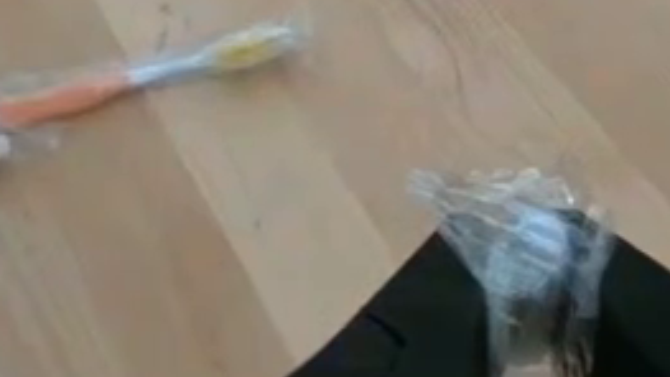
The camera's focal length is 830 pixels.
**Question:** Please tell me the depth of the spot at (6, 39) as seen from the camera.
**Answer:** From the look of it, the spot at (6, 39) is 13.7 inches from the camera.

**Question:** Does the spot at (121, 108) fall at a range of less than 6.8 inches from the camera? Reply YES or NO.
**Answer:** NO

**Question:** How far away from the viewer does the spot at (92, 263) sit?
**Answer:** The distance between the lens and the spot at (92, 263) is 11.7 inches.

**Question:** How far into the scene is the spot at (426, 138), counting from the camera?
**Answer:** From the look of it, the spot at (426, 138) is 12.1 inches from the camera.

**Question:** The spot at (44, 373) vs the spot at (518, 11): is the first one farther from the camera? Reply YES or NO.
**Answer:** NO

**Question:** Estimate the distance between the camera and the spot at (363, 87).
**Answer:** From the viewpoint of this photo, the spot at (363, 87) is 12.6 inches away.

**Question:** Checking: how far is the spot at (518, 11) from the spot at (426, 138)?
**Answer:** From the spot at (518, 11) to the spot at (426, 138) it is 2.9 inches.

